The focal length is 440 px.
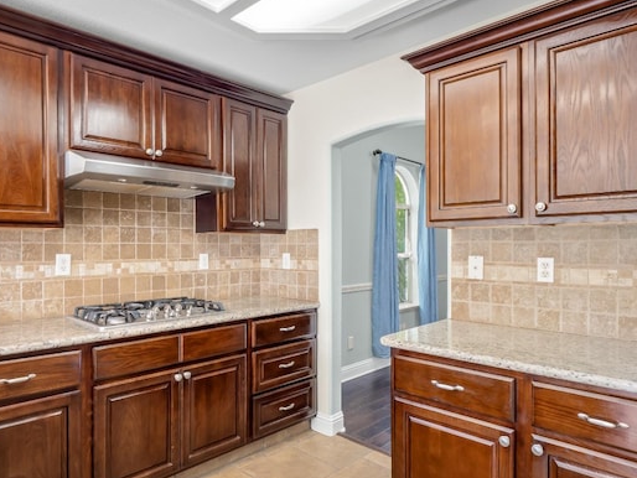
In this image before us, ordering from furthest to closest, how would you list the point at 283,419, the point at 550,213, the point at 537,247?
the point at 283,419
the point at 537,247
the point at 550,213

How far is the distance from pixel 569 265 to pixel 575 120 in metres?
0.69

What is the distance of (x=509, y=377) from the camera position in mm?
1685

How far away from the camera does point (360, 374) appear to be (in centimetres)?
444

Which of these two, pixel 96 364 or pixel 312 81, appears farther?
pixel 312 81

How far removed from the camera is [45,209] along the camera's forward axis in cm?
217

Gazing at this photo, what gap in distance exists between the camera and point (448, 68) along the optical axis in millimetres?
2199

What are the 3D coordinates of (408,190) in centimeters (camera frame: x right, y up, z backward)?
(109, 60, -549)

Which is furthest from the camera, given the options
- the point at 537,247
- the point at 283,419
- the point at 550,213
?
the point at 283,419

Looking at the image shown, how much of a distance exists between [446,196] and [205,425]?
6.02 ft

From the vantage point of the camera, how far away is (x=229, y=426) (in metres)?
2.63

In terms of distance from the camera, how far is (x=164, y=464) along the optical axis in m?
2.30

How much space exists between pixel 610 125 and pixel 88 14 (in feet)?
7.94

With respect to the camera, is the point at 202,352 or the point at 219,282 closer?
the point at 202,352

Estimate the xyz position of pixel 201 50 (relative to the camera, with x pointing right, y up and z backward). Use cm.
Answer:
(-70, 113, -265)

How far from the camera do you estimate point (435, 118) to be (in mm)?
2248

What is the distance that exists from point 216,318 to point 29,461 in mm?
1070

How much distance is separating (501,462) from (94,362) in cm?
181

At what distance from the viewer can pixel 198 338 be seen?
8.04ft

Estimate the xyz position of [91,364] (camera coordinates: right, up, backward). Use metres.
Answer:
(-1.07, -0.59, -2.03)

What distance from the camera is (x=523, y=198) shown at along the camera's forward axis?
1.98 meters

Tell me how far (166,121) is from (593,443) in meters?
2.59
